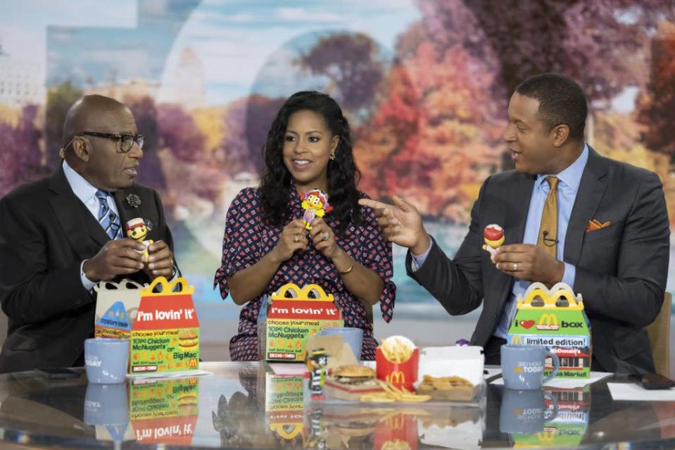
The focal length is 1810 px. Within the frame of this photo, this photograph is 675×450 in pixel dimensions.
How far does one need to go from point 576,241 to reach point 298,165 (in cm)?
118

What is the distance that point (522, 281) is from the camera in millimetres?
6172

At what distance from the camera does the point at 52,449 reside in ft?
10.6

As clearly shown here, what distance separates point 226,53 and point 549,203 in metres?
8.11

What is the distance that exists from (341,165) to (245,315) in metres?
0.77

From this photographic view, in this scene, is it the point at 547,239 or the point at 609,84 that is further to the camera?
the point at 609,84

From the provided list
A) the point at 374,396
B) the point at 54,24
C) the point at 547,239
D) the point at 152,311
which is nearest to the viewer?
the point at 374,396

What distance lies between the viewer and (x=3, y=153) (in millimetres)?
13859

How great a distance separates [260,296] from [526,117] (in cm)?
113

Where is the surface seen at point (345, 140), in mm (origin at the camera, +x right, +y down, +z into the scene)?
(30, -324, 6941)

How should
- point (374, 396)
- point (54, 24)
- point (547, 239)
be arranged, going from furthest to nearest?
point (54, 24)
point (547, 239)
point (374, 396)

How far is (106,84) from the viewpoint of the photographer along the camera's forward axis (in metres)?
13.9

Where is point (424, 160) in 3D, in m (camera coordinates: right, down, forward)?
(0.68, -0.51, 14.21)

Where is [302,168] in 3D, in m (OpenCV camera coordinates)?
(-0.13, -0.21, 6.63)

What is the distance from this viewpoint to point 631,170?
20.2 ft

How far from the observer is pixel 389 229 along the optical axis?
596 cm

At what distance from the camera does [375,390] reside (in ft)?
12.5

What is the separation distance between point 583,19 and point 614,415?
10.9 metres

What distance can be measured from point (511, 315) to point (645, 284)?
535 mm

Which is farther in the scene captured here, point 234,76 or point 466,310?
point 234,76

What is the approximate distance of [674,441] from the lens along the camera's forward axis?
3275mm

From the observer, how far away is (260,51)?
14047 millimetres

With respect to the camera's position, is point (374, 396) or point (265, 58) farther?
point (265, 58)
